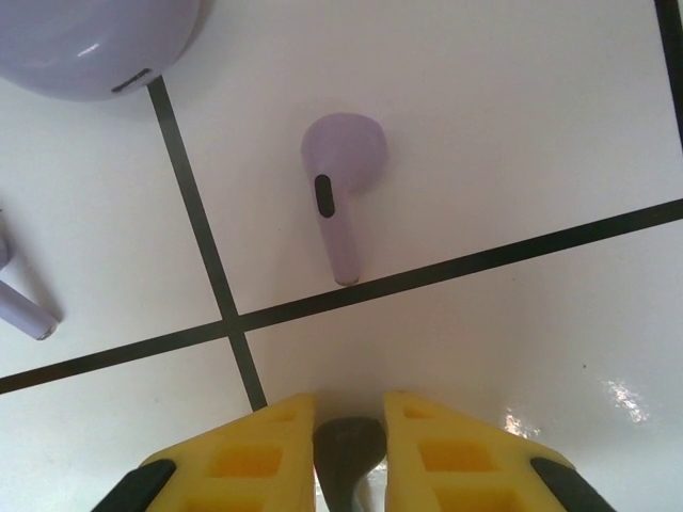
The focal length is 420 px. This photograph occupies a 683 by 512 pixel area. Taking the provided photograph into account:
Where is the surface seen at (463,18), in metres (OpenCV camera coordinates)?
(0.024, -0.047, 0.081)

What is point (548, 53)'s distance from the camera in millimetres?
81

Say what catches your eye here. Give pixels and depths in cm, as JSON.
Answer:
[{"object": "black earbud", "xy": [349, 453], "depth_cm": 9.1}]

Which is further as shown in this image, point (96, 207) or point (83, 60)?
point (96, 207)

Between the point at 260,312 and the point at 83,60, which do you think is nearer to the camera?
the point at 83,60

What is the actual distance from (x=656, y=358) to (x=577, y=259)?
0.088ft

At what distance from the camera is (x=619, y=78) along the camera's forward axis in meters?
0.080

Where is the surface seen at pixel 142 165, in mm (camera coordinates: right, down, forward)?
(-44, -21, 92)

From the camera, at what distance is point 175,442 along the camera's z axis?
3.97 inches

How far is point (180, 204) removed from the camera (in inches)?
3.63

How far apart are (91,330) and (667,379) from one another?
0.128 metres

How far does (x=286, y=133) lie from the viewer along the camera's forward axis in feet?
0.288

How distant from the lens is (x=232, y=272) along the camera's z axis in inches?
3.67

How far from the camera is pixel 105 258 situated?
96mm

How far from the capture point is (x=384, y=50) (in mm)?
83

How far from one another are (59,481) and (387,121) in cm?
11.9

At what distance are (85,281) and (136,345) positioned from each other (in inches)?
0.74

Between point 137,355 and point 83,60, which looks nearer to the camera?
point 83,60
